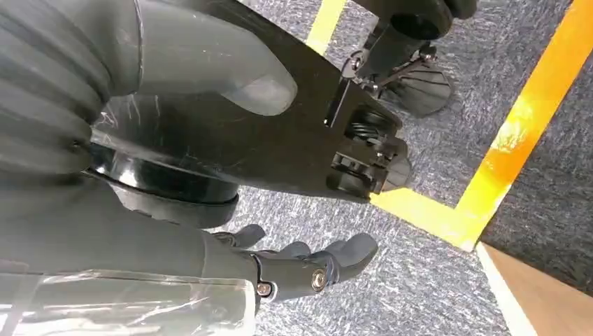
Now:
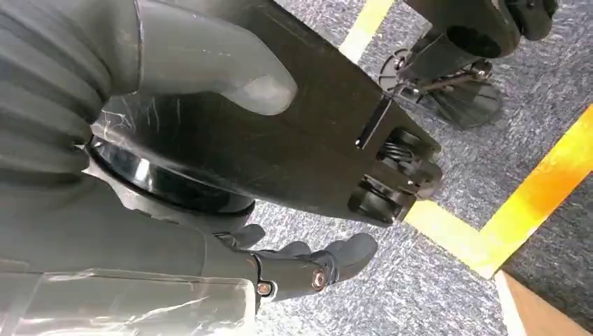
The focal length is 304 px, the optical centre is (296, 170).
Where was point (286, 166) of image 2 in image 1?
[263, 148]
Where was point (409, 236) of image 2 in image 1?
[392, 225]
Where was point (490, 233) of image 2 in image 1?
[464, 209]
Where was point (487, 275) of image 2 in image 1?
[468, 248]
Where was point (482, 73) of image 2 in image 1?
[429, 57]
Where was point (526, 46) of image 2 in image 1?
[466, 35]
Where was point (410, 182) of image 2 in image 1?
[379, 154]
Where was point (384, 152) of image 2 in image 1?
[352, 132]
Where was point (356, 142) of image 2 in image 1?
[325, 121]
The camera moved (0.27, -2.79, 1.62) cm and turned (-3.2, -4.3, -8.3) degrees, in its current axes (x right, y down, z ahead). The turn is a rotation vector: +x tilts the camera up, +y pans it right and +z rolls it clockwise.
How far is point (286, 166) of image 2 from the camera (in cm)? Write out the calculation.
Match in image 1: (263, 148)
Lens distortion: small
Corrected for the turn = (263, 148) rotated by (3.2, 4.3, 8.3) degrees = (290, 128)
Shift in y = 128 - 166 = -38 px
Pixels from centre = 128 - 170 = -42 px
Depth = (focal length × move down - pixels from centre × move ahead) / shift = (304 × (-2.79) - (-42) × 1.62) / (-38) = (-848.16 - (-68.04)) / (-38) = -780.12 / (-38) = 20.5 cm
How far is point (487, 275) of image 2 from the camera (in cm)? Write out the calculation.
Match in image 1: (468, 248)
Lens distortion: small
Corrected for the turn = (468, 248) rotated by (3.2, 4.3, 8.3) degrees = (484, 260)
Shift in y = 260 - 275 = -15 px
Pixels from centre = 260 - 170 = 90 px
Depth = (focal length × move down - pixels from centre × move ahead) / shift = (304 × (-2.79) - 90 × 1.62) / (-15) = (-848.16 - 145.8) / (-15) = -993.96 / (-15) = 66.3 cm
